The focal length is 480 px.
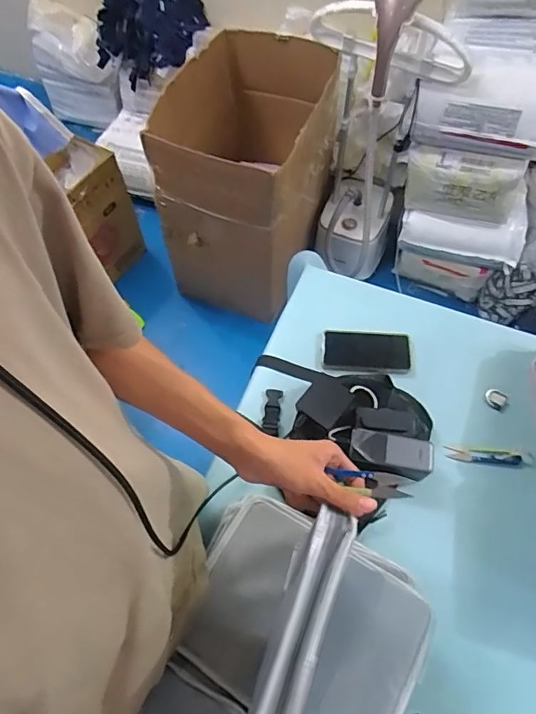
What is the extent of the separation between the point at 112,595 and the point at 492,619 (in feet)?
1.87

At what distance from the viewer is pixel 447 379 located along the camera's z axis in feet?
2.85

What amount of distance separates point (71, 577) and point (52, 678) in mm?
110

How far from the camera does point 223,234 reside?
4.740ft

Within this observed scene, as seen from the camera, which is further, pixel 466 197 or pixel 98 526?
pixel 466 197

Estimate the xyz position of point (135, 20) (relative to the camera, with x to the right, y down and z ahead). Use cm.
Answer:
(-48.1, -122.4, 173.9)

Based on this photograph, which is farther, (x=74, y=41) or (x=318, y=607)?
(x=74, y=41)

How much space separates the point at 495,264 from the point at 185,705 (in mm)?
1490

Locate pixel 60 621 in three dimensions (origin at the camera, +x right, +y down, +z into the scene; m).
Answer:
(-0.157, 0.200, 0.362)

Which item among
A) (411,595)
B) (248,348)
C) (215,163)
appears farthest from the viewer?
(248,348)

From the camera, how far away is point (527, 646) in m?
0.68

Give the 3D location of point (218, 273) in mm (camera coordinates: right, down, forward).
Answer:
(-172, -288, 1657)

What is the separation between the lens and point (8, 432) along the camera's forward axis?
268 mm

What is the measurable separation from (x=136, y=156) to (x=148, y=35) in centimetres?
42.0

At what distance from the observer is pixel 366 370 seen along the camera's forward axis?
2.807ft

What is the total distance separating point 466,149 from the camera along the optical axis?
135.3 cm

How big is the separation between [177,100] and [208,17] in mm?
591

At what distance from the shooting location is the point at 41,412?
0.936ft

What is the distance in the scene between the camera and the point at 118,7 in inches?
68.70

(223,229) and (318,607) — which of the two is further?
(223,229)

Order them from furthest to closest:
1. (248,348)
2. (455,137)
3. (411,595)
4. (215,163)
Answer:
(248,348), (455,137), (215,163), (411,595)

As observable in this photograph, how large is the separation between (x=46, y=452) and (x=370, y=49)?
4.319ft

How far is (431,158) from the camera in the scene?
1.41m
